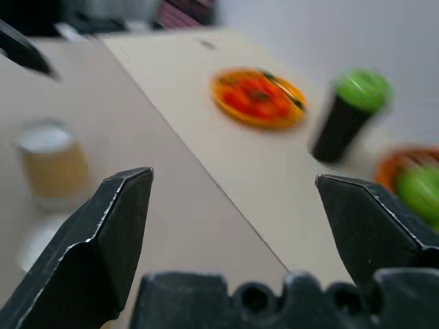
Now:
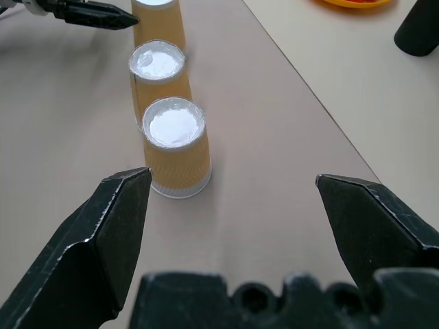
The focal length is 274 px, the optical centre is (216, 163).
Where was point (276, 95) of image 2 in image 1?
[164, 194]
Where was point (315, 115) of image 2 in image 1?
[207, 211]
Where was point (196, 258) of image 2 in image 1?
out of view
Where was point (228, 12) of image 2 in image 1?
[113, 110]
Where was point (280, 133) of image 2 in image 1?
[171, 239]
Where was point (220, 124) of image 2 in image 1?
hidden
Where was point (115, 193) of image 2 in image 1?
on the gripper
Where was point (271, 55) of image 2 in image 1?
[159, 150]
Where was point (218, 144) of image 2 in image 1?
hidden
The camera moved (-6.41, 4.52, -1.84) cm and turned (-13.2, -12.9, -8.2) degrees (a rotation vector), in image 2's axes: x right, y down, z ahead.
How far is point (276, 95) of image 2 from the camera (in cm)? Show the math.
In image 1: (164, 194)
Lens distortion: small
Without the rotation = (164, 194) rotated by (13.2, 12.9, 8.2) degrees = (227, 127)
Shift in x = 227 - 276 = -49 px
Pixels from centre = 227 - 216 = 11 px
Depth = (focal length * move right - pixels from centre * move ahead) / shift = (274 * (-6.41) - 11 * (-1.84)) / (-49) = (-1756.34 - (-20.24)) / (-49) = -1736.1 / (-49) = 35.4 cm
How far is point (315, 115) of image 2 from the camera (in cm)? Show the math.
In image 1: (207, 211)
Lens distortion: small
Without the rotation = (207, 211) rotated by (13.2, 12.9, 8.2) degrees = (267, 150)
Shift in x = 267 - 315 = -48 px
Pixels from centre = 267 - 216 = 51 px
Depth = (focal length * move right - pixels from centre * move ahead) / shift = (274 * (-6.41) - 51 * (-1.84)) / (-48) = (-1756.34 - (-93.84)) / (-48) = -1662.5 / (-48) = 34.6 cm
